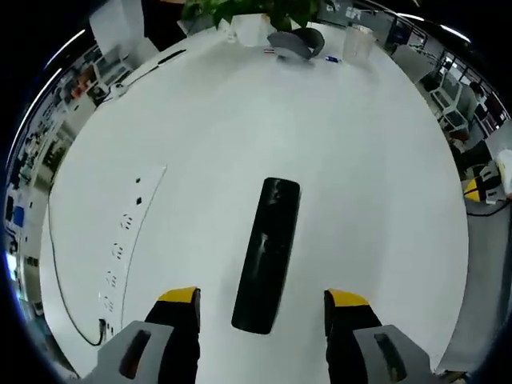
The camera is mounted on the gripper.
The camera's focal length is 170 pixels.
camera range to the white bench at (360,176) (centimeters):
18
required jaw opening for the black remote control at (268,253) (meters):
0.04
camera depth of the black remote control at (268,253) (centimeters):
15
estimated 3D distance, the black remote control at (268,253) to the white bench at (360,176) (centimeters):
14
